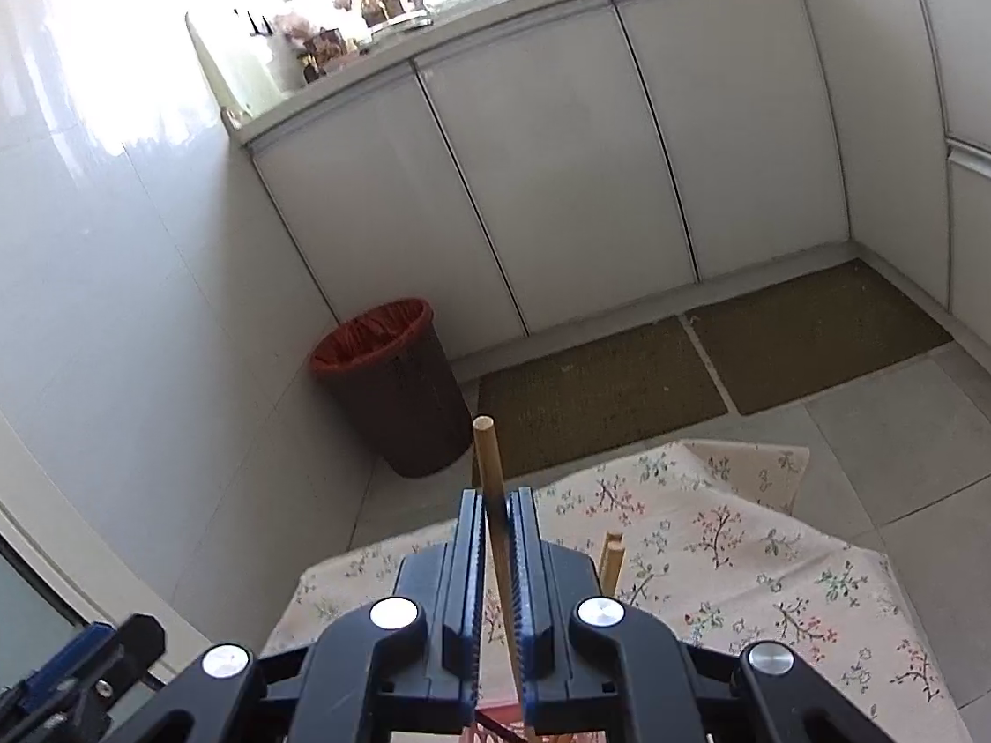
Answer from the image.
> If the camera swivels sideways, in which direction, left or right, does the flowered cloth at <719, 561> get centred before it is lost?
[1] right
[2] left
[1] right
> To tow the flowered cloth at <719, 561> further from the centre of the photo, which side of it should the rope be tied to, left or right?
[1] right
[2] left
[1] right
